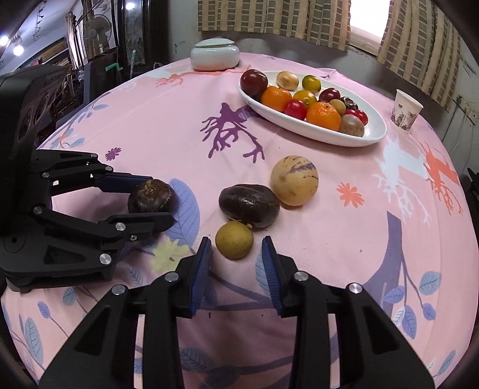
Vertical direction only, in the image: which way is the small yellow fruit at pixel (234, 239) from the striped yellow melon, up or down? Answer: down
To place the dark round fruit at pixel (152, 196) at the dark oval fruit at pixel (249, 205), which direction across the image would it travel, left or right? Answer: right
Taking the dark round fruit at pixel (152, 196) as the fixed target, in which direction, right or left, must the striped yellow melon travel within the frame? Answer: left
